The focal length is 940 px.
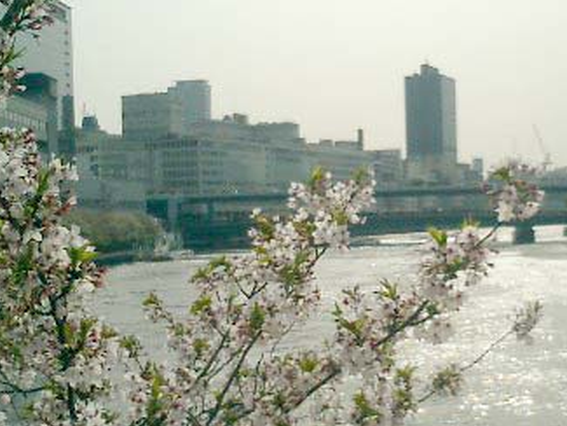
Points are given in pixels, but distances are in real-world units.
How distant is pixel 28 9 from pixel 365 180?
78.0 inches

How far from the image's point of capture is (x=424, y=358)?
2202 centimetres

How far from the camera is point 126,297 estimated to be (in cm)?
3720

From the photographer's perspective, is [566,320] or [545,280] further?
[545,280]

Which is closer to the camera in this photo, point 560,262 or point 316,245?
point 316,245

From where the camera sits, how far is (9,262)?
12.0ft

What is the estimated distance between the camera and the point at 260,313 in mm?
4532

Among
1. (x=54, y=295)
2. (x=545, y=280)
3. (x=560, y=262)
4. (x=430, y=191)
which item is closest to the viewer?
(x=54, y=295)

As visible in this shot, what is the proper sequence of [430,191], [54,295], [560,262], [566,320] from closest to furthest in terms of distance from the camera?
1. [54,295]
2. [566,320]
3. [560,262]
4. [430,191]

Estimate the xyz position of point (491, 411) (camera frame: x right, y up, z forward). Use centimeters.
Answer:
(380, -362, 1676)

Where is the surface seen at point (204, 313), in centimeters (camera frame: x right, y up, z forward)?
(-41, -52, 493)

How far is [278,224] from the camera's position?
4.67m

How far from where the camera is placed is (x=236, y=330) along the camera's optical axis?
4658mm

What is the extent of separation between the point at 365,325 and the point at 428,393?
2.51ft

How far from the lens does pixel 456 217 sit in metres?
68.9

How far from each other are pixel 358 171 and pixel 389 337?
926 mm

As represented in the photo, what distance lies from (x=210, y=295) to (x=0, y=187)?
77.4 inches

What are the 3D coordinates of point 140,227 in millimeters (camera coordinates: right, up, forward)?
(-10597, -1174, 71679)

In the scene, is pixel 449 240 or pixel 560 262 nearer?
pixel 449 240

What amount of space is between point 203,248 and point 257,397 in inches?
3027

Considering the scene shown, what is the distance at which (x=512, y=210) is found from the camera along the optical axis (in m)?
4.53

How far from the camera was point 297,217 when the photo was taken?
4.74 meters

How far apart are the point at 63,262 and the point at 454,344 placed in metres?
22.3
